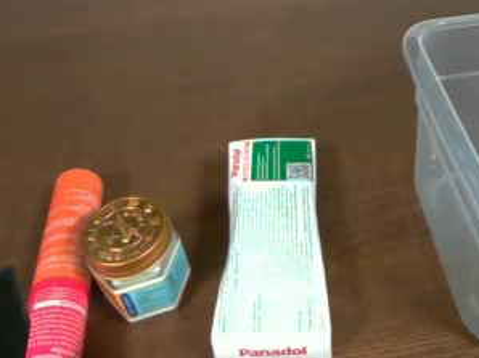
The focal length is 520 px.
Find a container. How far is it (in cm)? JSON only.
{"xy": [137, 259], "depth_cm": 23.1}
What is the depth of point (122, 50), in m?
0.448
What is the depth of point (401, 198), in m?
0.301
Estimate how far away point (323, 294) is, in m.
0.228
